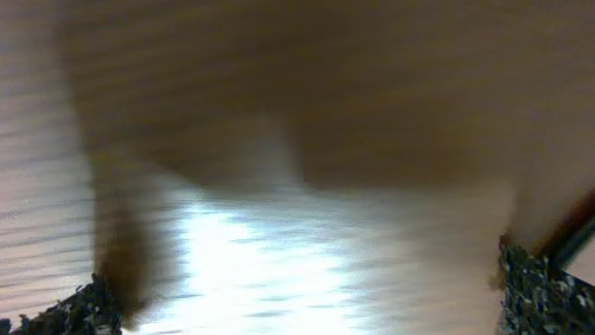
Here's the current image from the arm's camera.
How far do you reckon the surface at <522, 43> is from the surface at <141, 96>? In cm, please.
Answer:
7.9 cm
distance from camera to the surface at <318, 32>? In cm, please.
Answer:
7.6 cm
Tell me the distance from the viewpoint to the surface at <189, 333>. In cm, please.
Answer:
10.7 cm
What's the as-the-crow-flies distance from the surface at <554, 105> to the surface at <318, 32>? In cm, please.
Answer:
5.4 cm
